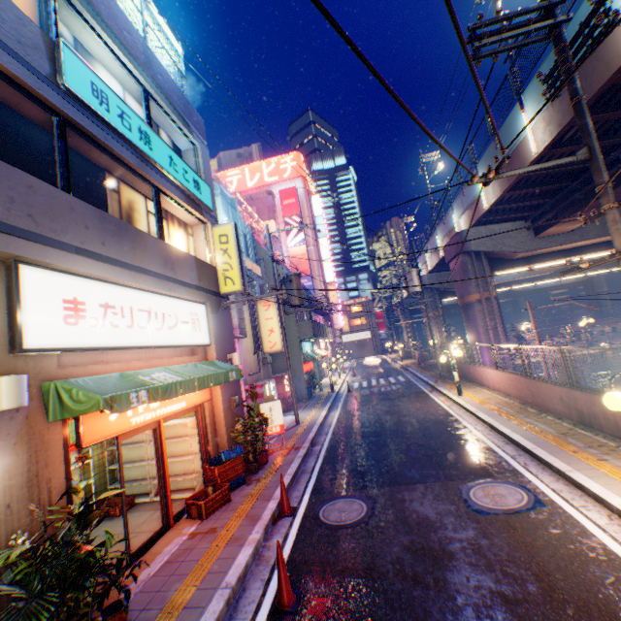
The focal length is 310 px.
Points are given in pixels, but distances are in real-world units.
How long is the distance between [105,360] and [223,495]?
168 inches

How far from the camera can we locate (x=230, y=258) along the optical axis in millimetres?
10914

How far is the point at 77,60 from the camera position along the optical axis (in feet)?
20.1

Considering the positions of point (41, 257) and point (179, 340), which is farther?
point (179, 340)

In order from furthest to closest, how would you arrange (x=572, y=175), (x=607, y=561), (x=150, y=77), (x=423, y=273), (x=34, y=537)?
(x=423, y=273) > (x=572, y=175) > (x=150, y=77) > (x=607, y=561) > (x=34, y=537)

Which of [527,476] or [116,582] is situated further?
[527,476]

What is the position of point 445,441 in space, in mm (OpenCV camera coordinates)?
(4332, 4177, 9938)

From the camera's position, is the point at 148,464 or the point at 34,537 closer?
the point at 34,537

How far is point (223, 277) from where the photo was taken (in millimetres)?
10891

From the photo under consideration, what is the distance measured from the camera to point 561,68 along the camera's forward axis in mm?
6188

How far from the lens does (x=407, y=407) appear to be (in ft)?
50.4

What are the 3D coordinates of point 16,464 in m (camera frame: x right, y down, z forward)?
(-3.95, 2.07, 4.18)

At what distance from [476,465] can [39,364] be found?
9.47 metres

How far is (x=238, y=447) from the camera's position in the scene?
8.47m

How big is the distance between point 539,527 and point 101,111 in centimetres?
1149

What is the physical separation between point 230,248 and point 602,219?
21881mm

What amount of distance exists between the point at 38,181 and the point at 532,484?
10.8 meters

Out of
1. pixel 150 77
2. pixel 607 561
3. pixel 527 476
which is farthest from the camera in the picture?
pixel 150 77

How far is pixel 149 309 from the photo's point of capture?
23.5ft

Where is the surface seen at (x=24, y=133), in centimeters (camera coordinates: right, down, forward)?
(-512, -317, 556)

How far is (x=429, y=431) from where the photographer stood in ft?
36.6

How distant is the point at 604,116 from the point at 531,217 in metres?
9.00

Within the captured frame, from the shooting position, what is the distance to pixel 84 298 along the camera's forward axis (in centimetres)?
551
